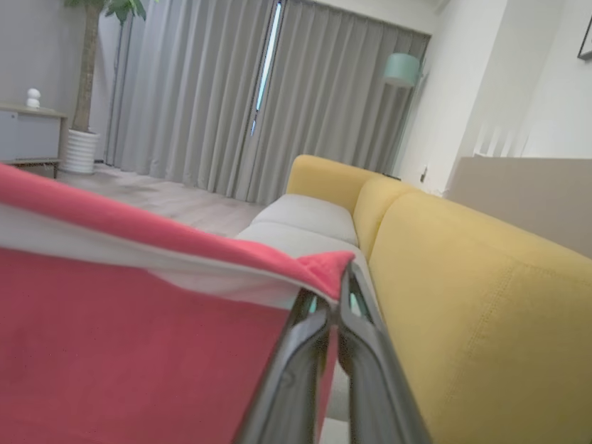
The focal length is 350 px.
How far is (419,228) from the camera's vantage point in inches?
39.81

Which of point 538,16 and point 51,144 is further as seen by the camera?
point 51,144

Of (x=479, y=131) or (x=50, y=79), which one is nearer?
(x=479, y=131)

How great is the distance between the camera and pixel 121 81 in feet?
12.29

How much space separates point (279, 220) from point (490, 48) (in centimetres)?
131.7

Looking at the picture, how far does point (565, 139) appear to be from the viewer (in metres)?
1.31

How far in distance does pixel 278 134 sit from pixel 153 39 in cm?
150.6

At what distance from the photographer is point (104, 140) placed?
380.7 cm

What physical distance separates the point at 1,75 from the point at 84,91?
598mm

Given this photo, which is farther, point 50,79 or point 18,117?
point 50,79

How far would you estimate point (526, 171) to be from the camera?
1.08m

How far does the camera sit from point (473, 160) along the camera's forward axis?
1.54m

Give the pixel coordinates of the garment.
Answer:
(73,358)

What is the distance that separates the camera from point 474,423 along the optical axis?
55.1 cm

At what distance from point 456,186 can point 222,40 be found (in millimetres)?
2910

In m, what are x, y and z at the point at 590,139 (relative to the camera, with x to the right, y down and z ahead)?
(1.065, -0.303, 1.176)

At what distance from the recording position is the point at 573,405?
0.52m

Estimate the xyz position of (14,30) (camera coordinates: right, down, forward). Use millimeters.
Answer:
(-1936, -1322, 2602)
